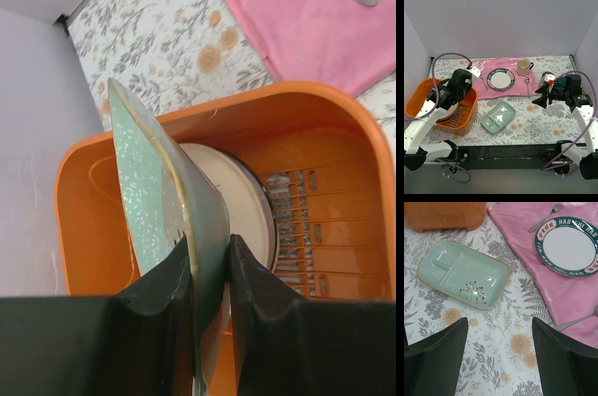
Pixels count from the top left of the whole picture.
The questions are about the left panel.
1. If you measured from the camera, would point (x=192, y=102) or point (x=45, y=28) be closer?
Point (x=192, y=102).
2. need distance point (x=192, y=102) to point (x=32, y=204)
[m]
Roughly 0.283 meters.
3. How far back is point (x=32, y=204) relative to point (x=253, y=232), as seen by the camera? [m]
Roughly 0.160 meters.
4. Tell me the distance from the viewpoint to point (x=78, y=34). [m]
Roughly 0.624 meters.
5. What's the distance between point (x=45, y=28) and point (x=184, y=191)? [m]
Roughly 0.686 meters.
